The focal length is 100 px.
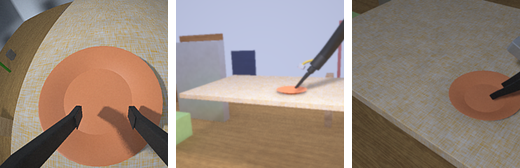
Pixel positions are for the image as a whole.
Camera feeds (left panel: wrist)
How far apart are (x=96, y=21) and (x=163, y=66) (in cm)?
20.9

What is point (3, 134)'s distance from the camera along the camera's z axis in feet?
3.218

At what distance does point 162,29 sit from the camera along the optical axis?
17.3 cm

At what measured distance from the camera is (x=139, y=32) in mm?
183

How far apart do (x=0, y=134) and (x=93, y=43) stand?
5.185 ft

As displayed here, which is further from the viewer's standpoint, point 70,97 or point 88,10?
point 88,10

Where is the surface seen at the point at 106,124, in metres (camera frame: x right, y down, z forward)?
(0.028, 0.050, 0.117)

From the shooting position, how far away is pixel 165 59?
13.6 cm

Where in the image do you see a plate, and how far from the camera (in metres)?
[101, 103], 0.132 metres

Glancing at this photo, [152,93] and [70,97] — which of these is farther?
[70,97]

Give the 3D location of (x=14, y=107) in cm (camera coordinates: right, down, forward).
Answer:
(-119.3, 36.1, 142.0)

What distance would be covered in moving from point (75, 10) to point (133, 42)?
30.6 centimetres

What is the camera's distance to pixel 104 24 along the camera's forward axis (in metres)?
0.230

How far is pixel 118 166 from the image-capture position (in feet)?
0.296

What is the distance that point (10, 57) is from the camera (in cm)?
212.2

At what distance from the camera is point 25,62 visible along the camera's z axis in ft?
6.197

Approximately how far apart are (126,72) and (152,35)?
0.133 m
